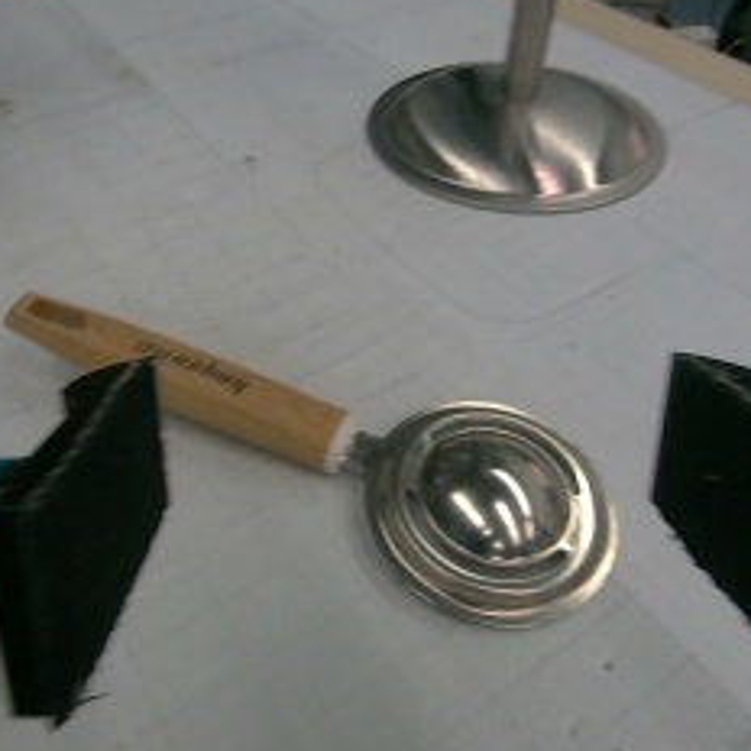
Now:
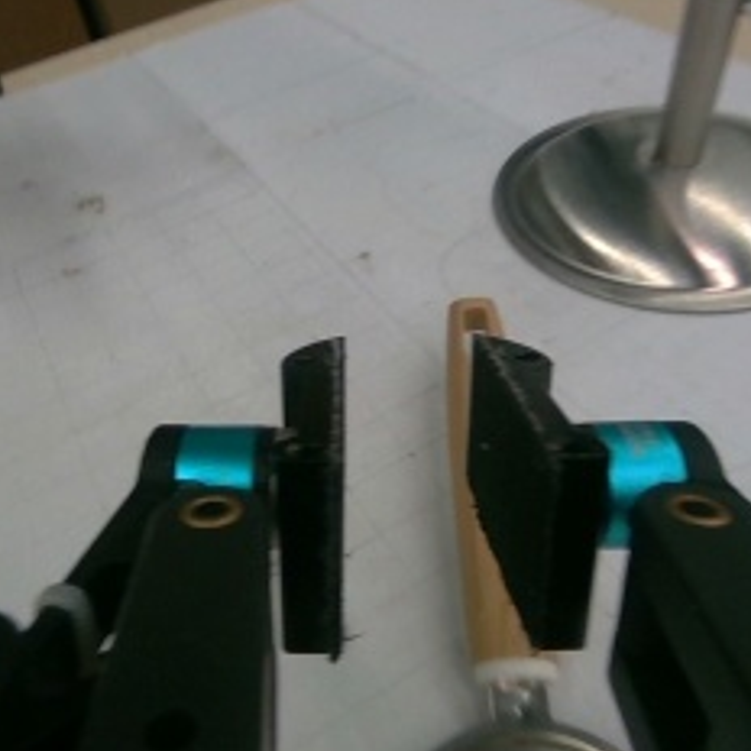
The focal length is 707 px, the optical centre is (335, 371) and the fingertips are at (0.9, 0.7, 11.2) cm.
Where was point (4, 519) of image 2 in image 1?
out of view
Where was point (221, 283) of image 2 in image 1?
[119, 174]
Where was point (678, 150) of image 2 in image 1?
[517, 88]
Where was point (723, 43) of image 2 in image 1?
[548, 9]
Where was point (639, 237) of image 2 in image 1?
[487, 154]
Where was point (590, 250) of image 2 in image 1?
[443, 163]
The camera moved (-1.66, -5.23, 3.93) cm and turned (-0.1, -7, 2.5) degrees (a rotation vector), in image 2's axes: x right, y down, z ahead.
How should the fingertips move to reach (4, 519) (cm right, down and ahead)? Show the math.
Match in image 1: out of view, so can't triangulate
Estimated depth ≈ 23.3 cm
Right of the camera = (x − centre x) × depth ÷ focal length = (4 − 335) × 23.3 ÷ 707 = -10.9 cm
Down from the camera = (y − centre y) × depth ÷ focal length = (519 − 371) × 23.3 ÷ 707 = 4.9 cm
From the fingertips = (right, down, depth) − fingertips = (-10.9, 4.9, 23.3) − (0.9, 0.7, 11.2) = (-11.8, 4.2, 12.1) cm
If I closed now, would that point be between the fingertips? no
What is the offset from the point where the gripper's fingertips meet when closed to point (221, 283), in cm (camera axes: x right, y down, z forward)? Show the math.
Match in image 1: (119, 174)
Lens distortion: small
Without the rotation = (119, 174) rotated by (0.1, 7, -2.5) degrees = (202, 186)
Shift in y = 186 − 283 = -97 px
Pixels from centre = 186 − 371 = -185 px
Depth = (focal length × move down − pixels from centre × move ahead) ÷ shift = (707 × (-5.23) − (-185) × 3.93) ÷ (-97) = (-3697.61 − (-727.05)) ÷ (-97) = -2970.56 ÷ (-97) = 30.6 cm
Right of the camera = (x − centre x) × depth ÷ focal length = (221 − 335) × 30.6 ÷ 707 = -4.9 cm
Down from the camera = (y − centre y) × depth ÷ focal length = (283 − 371) × 30.6 ÷ 707 = -3.8 cm
From the fingertips = (right, down, depth) − fingertips = (-4.9, -3.8, 30.6) − (0.9, 0.7, 11.2) = (-5.8, -4.5, 19.4) cm
If I closed now, would that point be between the fingertips? no
